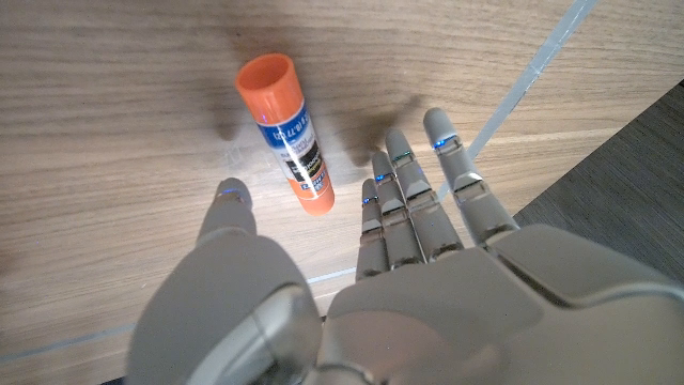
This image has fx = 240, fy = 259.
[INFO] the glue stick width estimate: 2.6 centimeters.
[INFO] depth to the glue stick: 11.9 centimeters.
